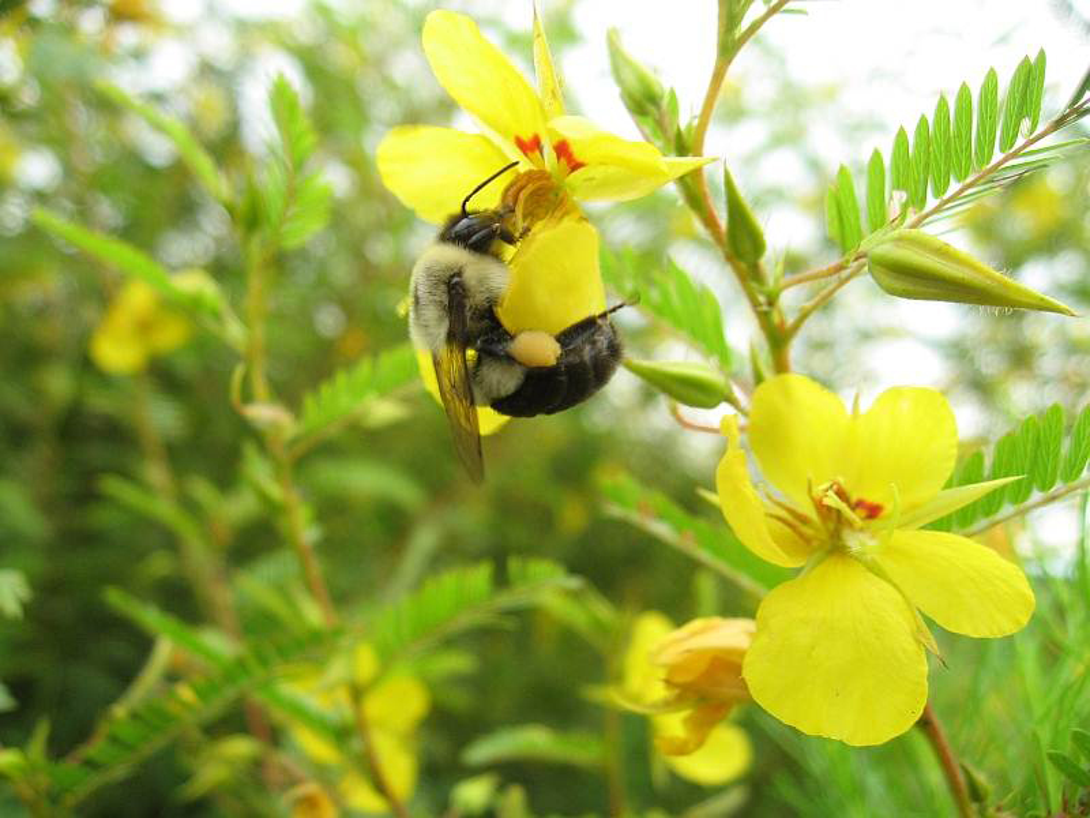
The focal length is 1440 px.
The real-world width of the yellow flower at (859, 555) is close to 0.024 meters.
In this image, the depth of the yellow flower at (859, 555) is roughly 0.100 meters.
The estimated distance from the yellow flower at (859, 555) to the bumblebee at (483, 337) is 0.035 meters.
